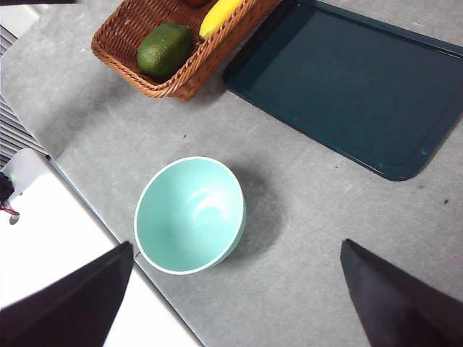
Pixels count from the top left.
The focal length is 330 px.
the teal bowl at (189,214) depth (from camera):
15 inches
the teal bowl at (189,214) sideways distance from gripper:
Left by 2 inches
